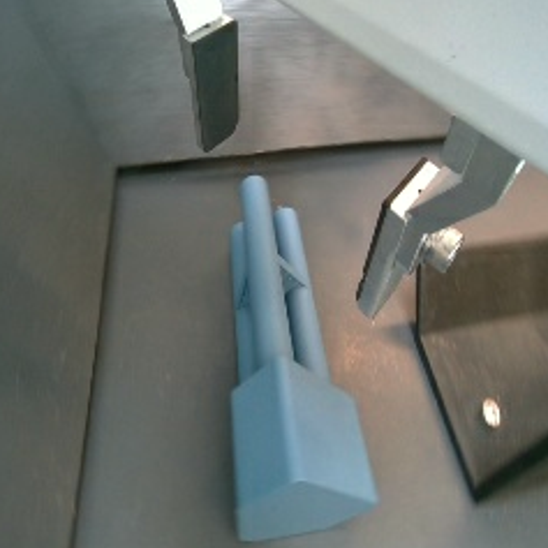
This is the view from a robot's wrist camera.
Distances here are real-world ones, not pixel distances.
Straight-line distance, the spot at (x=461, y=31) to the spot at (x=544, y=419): 22.1 centimeters.
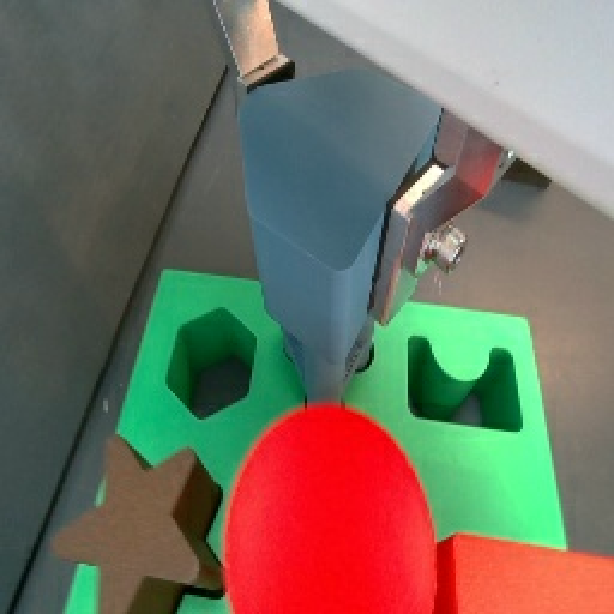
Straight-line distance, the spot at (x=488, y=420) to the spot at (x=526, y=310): 8.8 centimeters.
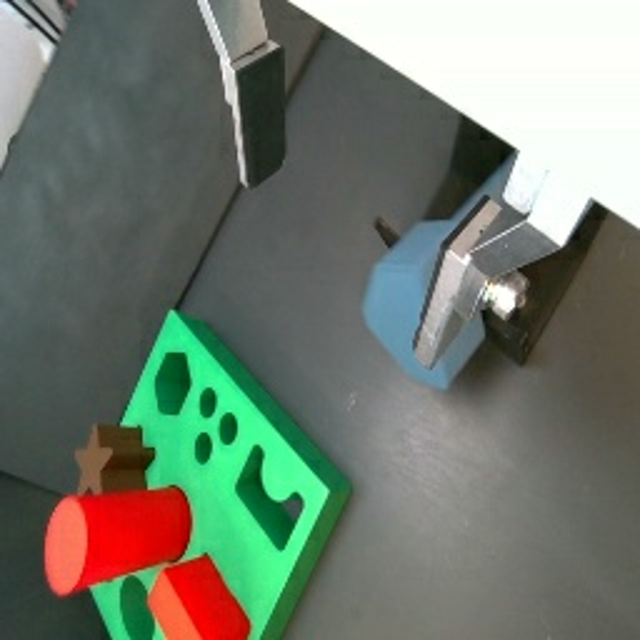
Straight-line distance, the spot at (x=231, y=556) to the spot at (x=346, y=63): 38.9 centimeters.
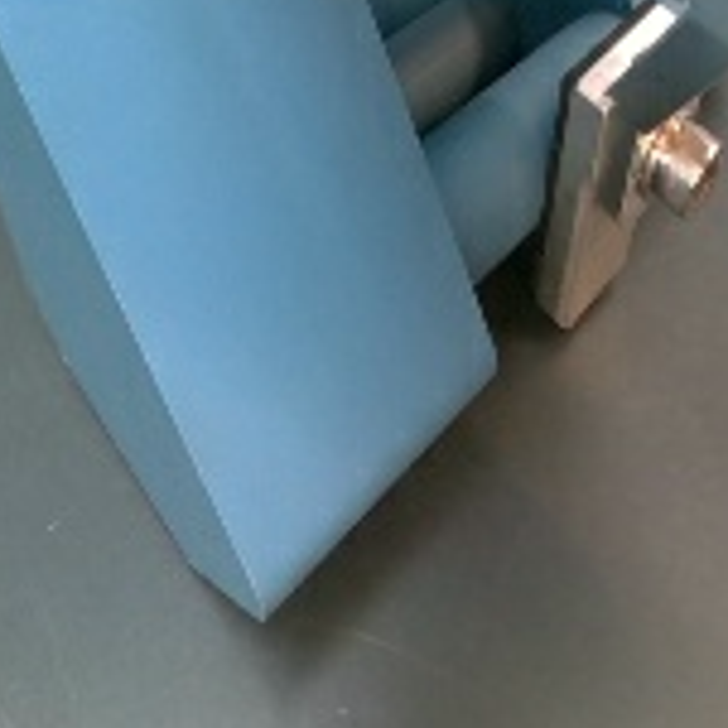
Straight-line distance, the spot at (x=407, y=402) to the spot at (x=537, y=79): 5.3 centimeters.
